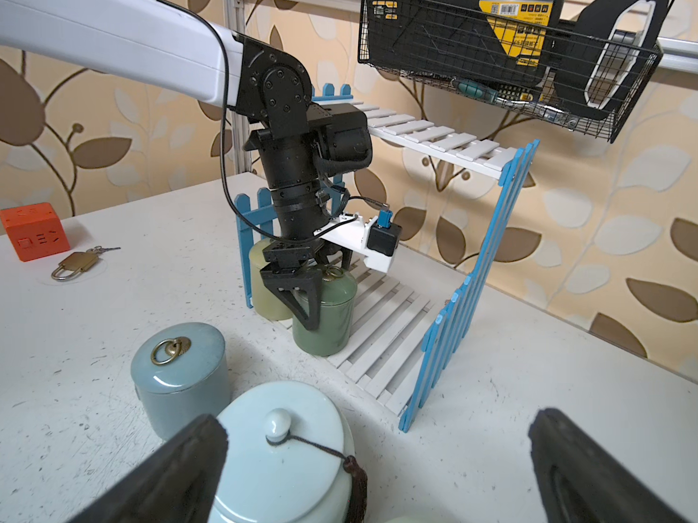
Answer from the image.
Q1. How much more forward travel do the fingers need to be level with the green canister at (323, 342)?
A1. Still 26.6 centimetres.

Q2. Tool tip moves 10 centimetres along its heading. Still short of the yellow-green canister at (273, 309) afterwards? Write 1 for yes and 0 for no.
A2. 1

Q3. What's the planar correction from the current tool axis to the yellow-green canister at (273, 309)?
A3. Shift 14.0 centimetres to the left and 16.9 centimetres down.

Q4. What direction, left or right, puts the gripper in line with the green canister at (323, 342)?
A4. I'd say left.

